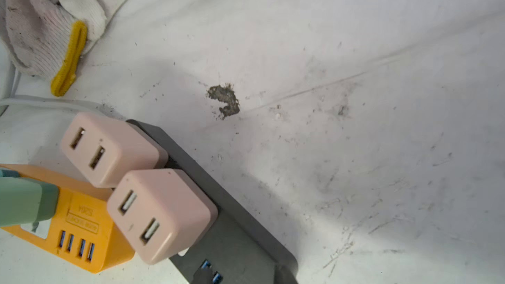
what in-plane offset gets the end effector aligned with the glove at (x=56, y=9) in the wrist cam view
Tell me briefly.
Shift it 0.186 meters left and 0.096 meters up.
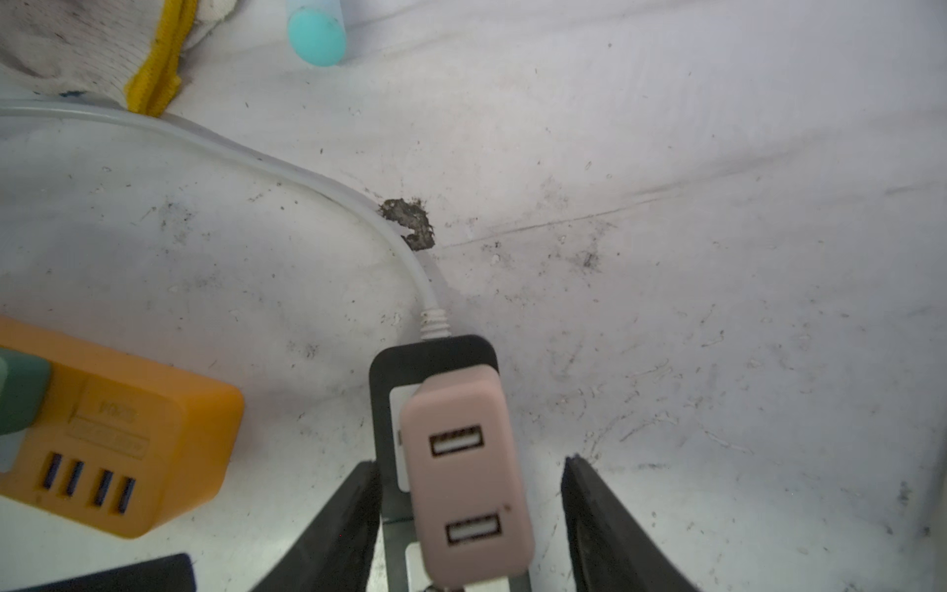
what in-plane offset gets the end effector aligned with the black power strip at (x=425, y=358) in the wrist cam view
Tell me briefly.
Shift it 0.014 meters left and 0.009 meters up.
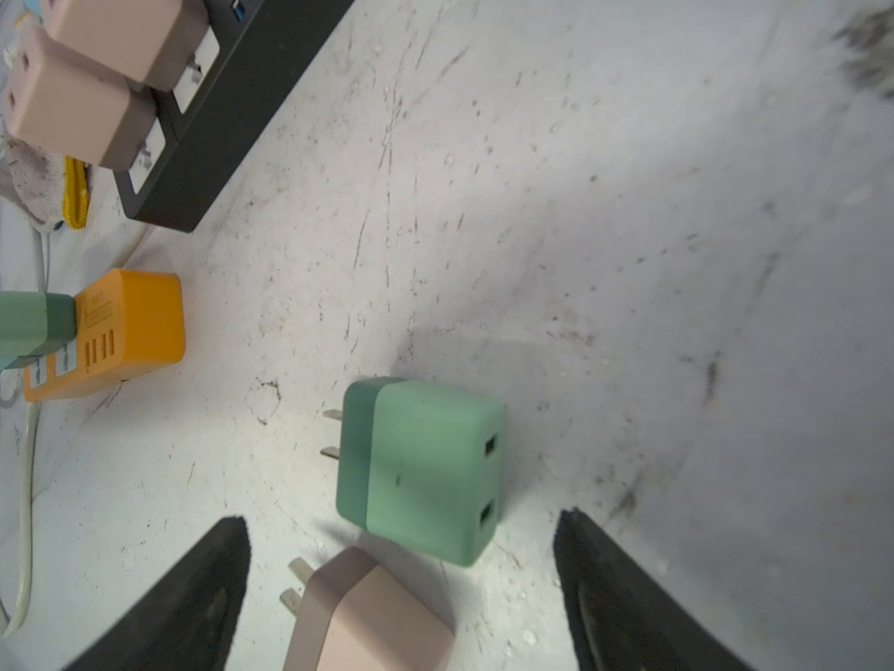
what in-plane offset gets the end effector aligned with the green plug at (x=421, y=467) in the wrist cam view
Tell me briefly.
Shift it 0.008 meters right and 0.002 meters up.
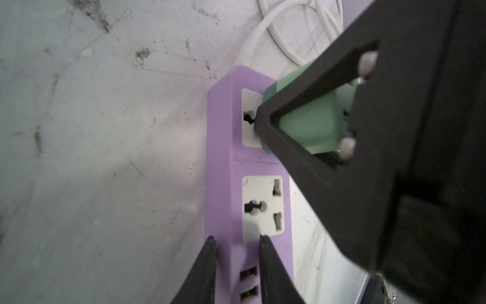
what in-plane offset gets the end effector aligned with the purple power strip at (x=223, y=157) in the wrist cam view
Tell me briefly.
Shift it 0.008 meters left and 0.040 meters up.
